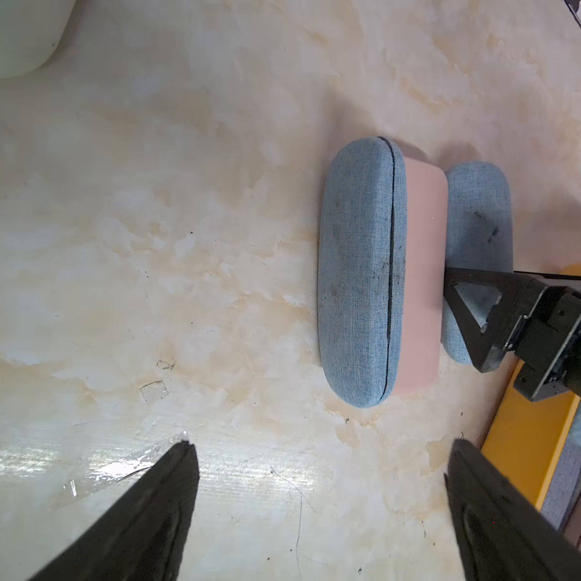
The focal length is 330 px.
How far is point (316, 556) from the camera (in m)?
0.245
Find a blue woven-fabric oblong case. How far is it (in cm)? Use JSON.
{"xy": [363, 210], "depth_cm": 18.7}
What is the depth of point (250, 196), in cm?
20.5
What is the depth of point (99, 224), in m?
0.168
